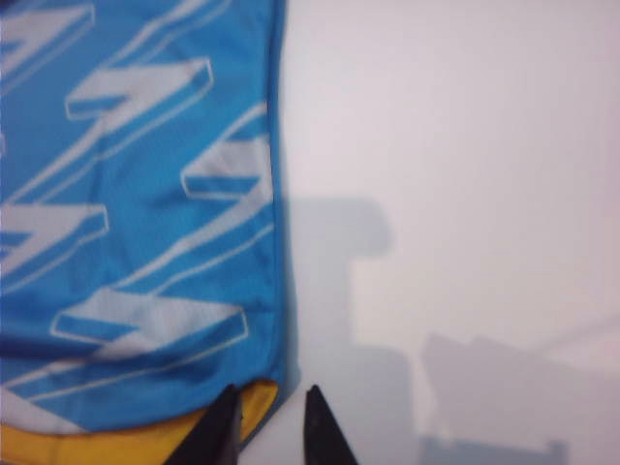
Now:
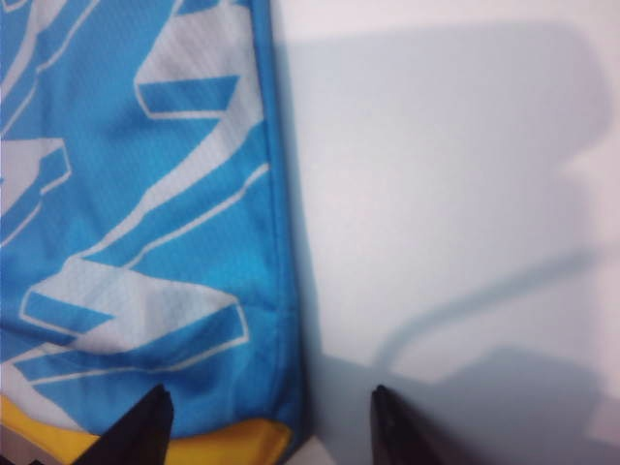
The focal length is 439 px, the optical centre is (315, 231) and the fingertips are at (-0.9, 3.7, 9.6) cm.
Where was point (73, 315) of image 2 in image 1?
[103, 328]
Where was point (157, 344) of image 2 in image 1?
[176, 344]
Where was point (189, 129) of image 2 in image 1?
[216, 204]
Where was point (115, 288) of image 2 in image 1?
[142, 307]
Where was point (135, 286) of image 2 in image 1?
[160, 304]
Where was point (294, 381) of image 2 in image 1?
[281, 355]
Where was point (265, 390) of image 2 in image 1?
[264, 362]
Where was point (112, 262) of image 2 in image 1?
[138, 289]
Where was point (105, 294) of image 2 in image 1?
[132, 313]
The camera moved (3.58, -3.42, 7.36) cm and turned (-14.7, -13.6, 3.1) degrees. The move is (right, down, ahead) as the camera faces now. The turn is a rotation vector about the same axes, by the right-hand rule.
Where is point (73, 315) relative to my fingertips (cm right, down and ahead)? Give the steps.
Same point in image 1: (103, 328)
Lens distortion: small
Without the rotation = (103, 328) rotated by (14.7, 13.6, -3.1) degrees = (226, 218)
Shift in x = 226 - 73 = 153 px
Pixels from centre = 226 - 315 = -89 px
Depth = (focal length · move right - pixels from centre · move ahead) / shift = (439 · 3.58 - (-89) · 7.36) / 153 = (1571.62 - (-655.04)) / 153 = 2226.66 / 153 = 14.6 cm
Right of the camera = (x - centre x) · depth / focal length = (73 - 315) · 14.6 / 439 = -8.0 cm
Down from the camera = (y - centre y) · depth / focal length = (315 - 231) · 14.6 / 439 = 2.8 cm
From the fingertips = (right, down, depth) - fingertips = (-8.0, 2.8, 14.6) - (-0.9, 3.7, 9.6) = (-7.1, -0.9, 5.0) cm
Between the fingers? no
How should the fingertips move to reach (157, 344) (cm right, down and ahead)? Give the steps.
Same point in image 1: (176, 344)
Lens distortion: small
Without the rotation = (176, 344) rotated by (14.7, 13.6, -3.1) degrees = (290, 230)
Shift in x = 290 - 157 = 133 px
Pixels from centre = 290 - 315 = -25 px
Depth = (focal length · move right - pixels from centre · move ahead) / shift = (439 · 3.58 - (-25) · 7.36) / 133 = (1571.62 - (-184)) / 133 = 1755.62 / 133 = 13.2 cm
Right of the camera = (x - centre x) · depth / focal length = (157 - 315) · 13.2 / 439 = -4.8 cm
Down from the camera = (y - centre y) · depth / focal length = (344 - 231) · 13.2 / 439 = 3.4 cm
From the fingertips = (right, down, depth) - fingertips = (-4.8, 3.4, 13.2) - (-0.9, 3.7, 9.6) = (-3.9, -0.3, 3.6) cm
Between the fingers? no
